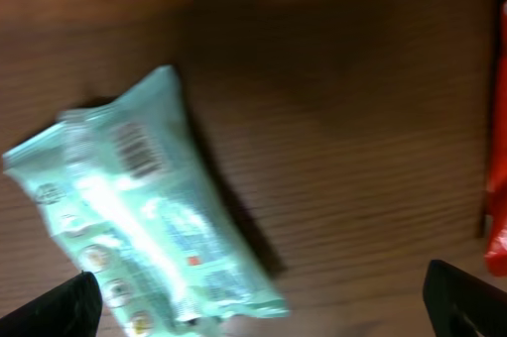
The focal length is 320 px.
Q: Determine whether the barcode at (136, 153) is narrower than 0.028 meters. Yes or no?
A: yes
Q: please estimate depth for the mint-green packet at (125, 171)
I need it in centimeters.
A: Estimated at 13.4 centimeters.
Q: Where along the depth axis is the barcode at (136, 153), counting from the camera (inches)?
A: Roughly 5.3 inches from the viewpoint.
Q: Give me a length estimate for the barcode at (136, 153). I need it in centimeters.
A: Roughly 2.4 centimeters at its longest.
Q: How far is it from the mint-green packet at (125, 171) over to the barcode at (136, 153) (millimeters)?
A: I'd say 9 millimeters.
